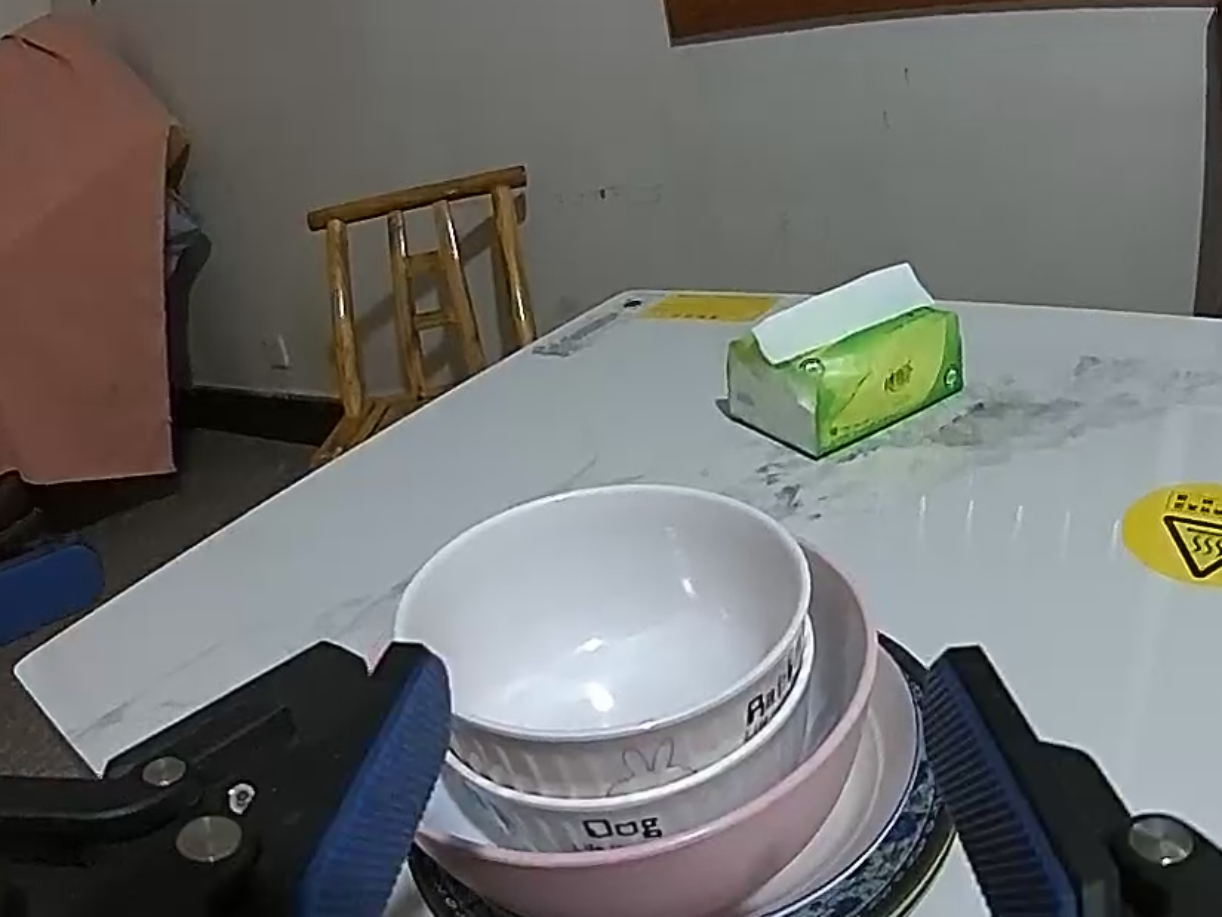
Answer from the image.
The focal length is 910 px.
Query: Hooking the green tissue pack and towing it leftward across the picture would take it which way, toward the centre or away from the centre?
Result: toward the centre
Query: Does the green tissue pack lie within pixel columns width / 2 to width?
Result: yes
